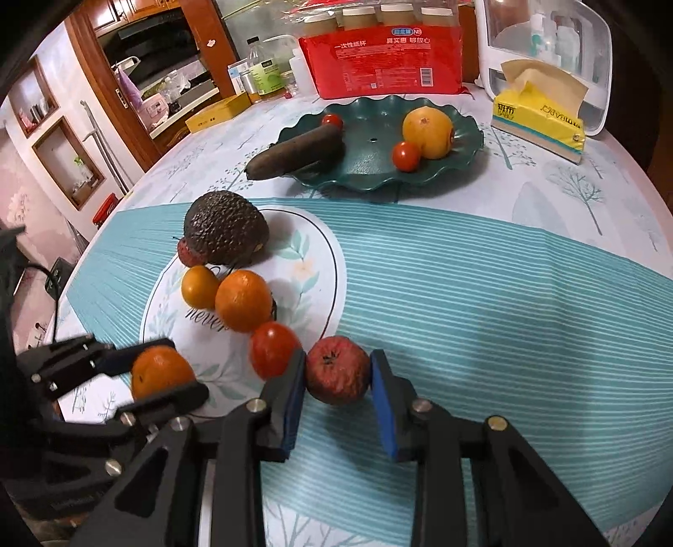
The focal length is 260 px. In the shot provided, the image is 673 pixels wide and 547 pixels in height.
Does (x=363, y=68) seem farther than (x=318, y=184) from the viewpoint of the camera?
Yes

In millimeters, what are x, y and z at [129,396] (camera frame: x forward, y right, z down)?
(159, -186, 96)

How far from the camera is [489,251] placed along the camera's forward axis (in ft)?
0.523

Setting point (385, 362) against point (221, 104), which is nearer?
point (385, 362)

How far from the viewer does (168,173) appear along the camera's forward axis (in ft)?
1.344

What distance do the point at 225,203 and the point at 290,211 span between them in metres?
0.070

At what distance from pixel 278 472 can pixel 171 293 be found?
18.6 centimetres

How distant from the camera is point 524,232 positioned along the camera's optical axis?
160 mm

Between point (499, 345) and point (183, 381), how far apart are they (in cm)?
17.9

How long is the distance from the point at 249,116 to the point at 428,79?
0.396m

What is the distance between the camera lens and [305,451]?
0.395 ft

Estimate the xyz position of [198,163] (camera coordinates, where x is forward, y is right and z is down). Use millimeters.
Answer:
(380, -255, -232)

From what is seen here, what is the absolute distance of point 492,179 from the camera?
0.198m

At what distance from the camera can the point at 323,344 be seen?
11.4 centimetres

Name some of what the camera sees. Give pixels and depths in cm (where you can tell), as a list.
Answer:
- white appliance (543, 46)
- dark red wrinkled fruit (337, 369): 10.4 cm
- yellow tissue box (541, 120)

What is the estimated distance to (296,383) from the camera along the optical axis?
0.093 meters

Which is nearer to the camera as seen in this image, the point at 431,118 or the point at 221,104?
the point at 431,118

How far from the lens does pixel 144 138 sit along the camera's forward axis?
876 millimetres
